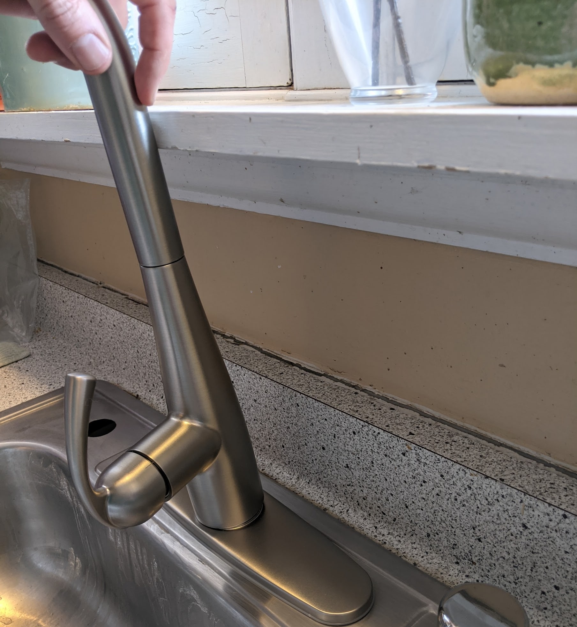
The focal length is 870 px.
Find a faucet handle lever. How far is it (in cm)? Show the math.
Pixel: (134, 465)
Opposite edges: (66, 441), (192, 478)
Span in pixels = √((192 − 66)² + (478 − 441)²) = 131 px
Physical span ≈ 9.0 cm
Depth = focal length × physical span ÷ span in pixels = 870 × 9.0 ÷ 131 = 59.8 cm
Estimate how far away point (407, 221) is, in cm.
66.3
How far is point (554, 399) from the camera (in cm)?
63.8
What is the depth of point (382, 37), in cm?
55.7
